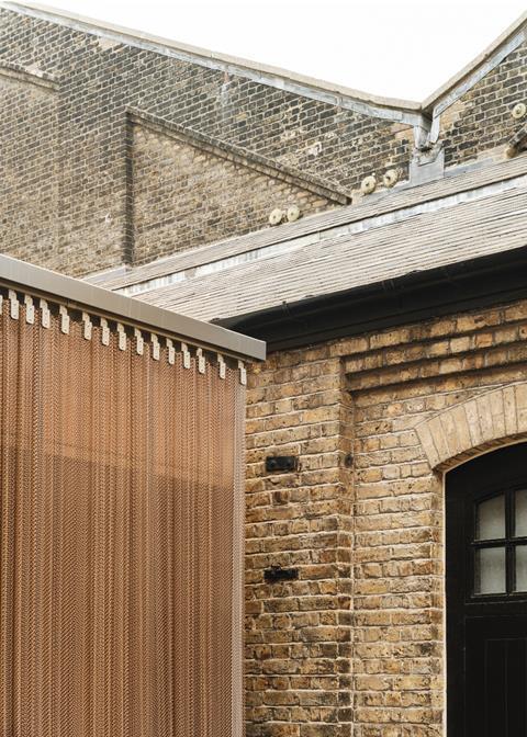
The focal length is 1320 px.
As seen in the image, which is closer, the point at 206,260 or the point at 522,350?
the point at 522,350

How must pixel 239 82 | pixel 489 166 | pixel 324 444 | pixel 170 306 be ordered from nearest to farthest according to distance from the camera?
pixel 324 444 < pixel 170 306 < pixel 489 166 < pixel 239 82

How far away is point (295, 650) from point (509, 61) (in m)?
6.25

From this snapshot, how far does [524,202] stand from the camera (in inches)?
338

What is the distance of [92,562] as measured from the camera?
6.82 meters

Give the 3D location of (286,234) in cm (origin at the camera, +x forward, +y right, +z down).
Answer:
(1222, 21, -125)

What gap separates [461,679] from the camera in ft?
25.3

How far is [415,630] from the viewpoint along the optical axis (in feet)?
25.6

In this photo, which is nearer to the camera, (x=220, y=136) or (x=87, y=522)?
(x=87, y=522)

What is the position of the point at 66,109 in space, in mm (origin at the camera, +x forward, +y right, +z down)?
(16359, -2450, -3228)

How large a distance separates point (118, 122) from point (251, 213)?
2.66 m

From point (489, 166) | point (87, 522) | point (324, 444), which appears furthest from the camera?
point (489, 166)

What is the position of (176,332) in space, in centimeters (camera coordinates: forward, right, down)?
(736, -49, -20)

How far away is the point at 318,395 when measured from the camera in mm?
8383

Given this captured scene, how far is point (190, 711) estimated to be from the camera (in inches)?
287

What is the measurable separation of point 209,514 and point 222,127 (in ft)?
25.2

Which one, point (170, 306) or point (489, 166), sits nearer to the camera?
point (170, 306)

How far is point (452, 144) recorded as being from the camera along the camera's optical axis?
39.8 ft

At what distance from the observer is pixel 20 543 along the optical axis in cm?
641

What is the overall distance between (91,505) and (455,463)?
2306 mm

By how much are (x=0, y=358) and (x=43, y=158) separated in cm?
1051

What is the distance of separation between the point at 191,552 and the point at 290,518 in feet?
3.43

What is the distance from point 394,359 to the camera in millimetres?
8125
